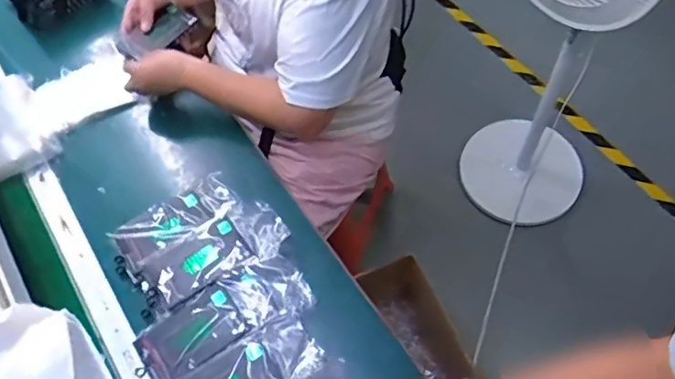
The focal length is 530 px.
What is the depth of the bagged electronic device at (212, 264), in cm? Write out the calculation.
Edges: (145, 295), (280, 218)
True size ≈ 22.5 cm
Size in the image = √((280 − 145)² + (295 − 218)²) = 155 px
Depth = focal length × true size / size in the image = 530 × 22.5 / 155 = 76.9 cm
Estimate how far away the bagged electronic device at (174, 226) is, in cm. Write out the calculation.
Edges: (124, 269), (220, 177)
True size ≈ 20.1 cm
Size in the image = √((220 − 124)² + (269 − 177)²) = 133 px
Depth = focal length × true size / size in the image = 530 × 20.1 / 133 = 80.1 cm
